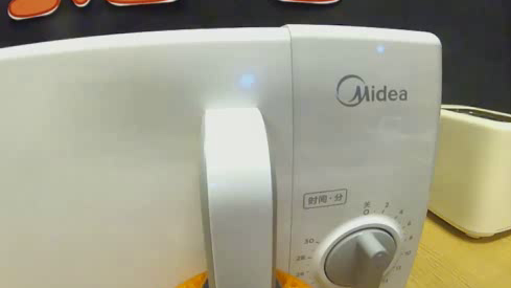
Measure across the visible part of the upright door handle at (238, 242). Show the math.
Real size ≈ 2.2 cm
Edges: (205, 243), (273, 241)
Apparent size = √((273 - 205)² + (243 - 241)²) = 68 px
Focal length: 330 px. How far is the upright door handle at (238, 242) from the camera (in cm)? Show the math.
Distance from the camera = focal length × real size / apparent size = 330 × 2.2 / 68 = 10.7 cm
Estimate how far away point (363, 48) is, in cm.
11.8
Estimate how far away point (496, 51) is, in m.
0.632
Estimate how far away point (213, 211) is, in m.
0.098
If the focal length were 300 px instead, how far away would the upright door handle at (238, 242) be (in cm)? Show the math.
Distance from the camera = focal length × real size / apparent size = 300 × 2.2 / 68 = 9.7 cm
